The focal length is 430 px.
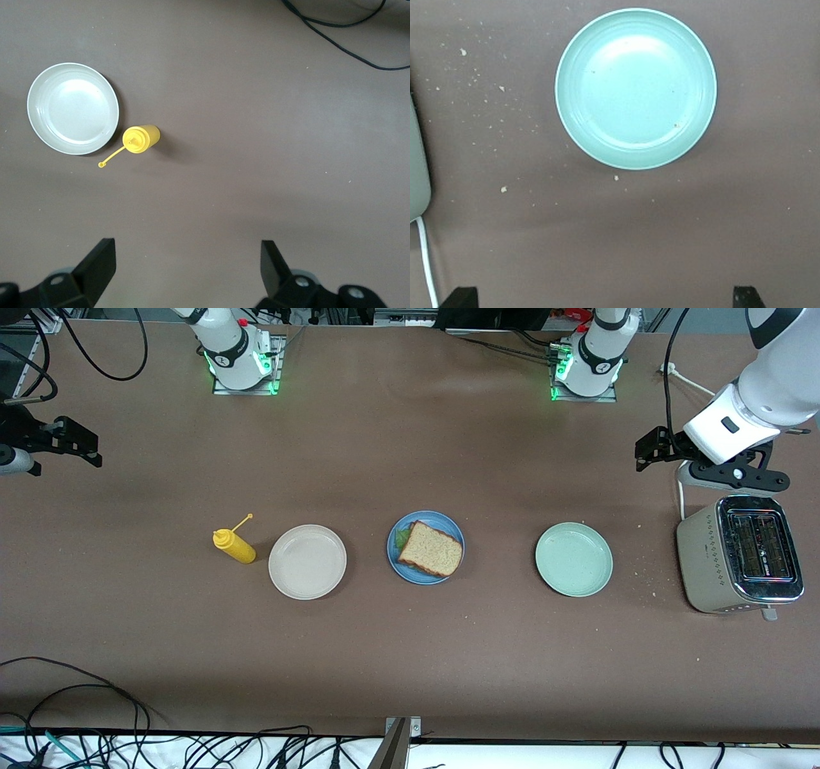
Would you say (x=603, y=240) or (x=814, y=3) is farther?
(x=603, y=240)

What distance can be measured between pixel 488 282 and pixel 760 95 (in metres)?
0.45

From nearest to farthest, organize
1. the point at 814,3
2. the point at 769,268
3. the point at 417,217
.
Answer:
1. the point at 814,3
2. the point at 417,217
3. the point at 769,268

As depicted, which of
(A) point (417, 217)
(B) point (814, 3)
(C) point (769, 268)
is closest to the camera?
(B) point (814, 3)

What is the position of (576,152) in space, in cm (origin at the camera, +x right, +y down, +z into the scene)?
(-5.0, -0.2, 57.0)

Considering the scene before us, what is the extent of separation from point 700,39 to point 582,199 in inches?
10.21

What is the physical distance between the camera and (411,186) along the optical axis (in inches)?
20.58

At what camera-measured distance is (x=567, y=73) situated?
0.53m

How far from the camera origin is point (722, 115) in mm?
552

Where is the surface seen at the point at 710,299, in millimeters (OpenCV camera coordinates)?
(135, 205, 612)

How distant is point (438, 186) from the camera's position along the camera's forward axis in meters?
0.59

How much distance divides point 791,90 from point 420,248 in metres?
0.54

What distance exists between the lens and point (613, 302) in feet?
2.03

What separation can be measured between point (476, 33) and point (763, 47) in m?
0.36

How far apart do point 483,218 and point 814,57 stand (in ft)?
1.58

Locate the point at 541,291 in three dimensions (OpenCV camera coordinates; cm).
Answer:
(-10.2, 19.2, 61.7)

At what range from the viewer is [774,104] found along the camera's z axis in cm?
54.7

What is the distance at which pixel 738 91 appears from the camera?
1.786ft

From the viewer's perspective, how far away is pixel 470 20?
53.5 cm

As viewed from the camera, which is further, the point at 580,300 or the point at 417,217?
the point at 580,300

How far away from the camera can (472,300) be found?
0.15 m

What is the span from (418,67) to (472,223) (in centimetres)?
21.6
